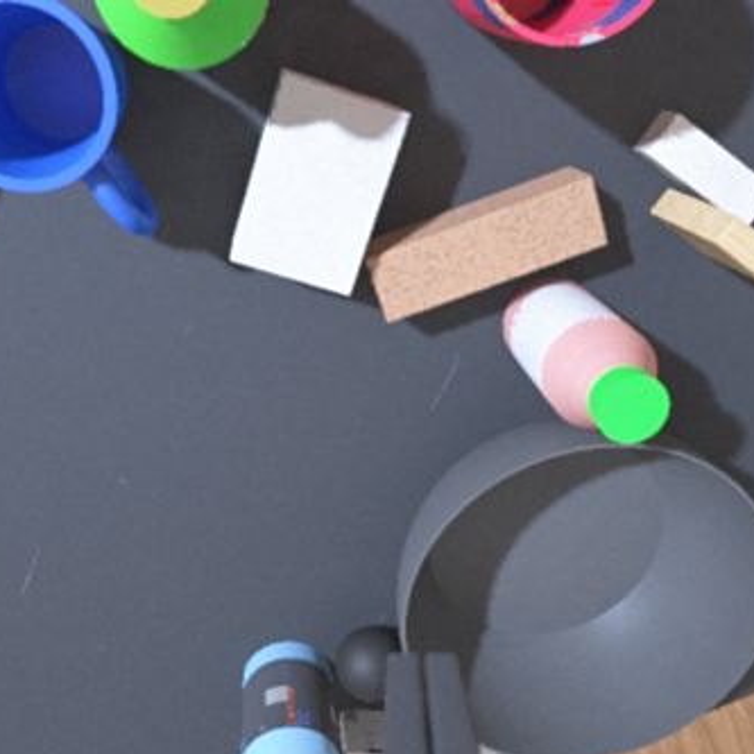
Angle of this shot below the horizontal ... 68 degrees
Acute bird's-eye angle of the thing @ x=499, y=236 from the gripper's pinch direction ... 19 degrees
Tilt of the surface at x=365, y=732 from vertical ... 0 degrees
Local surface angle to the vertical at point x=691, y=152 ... 90 degrees
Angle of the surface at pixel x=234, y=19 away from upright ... 34 degrees
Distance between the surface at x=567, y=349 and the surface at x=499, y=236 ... 6.8 cm
